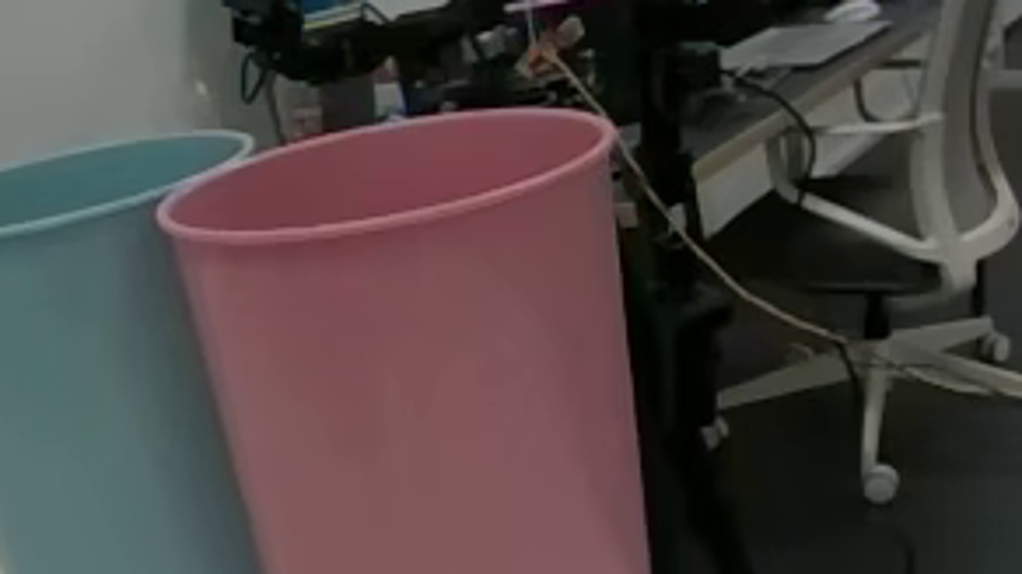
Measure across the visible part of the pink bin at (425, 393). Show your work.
Real span ≈ 14.2 cm
Opposite edges: (240, 472), (634, 438)
Apparent span = √((634 - 240)² + (472 - 438)²) = 395 px
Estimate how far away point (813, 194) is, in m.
2.51
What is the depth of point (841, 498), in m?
2.40
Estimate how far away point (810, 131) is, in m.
2.17
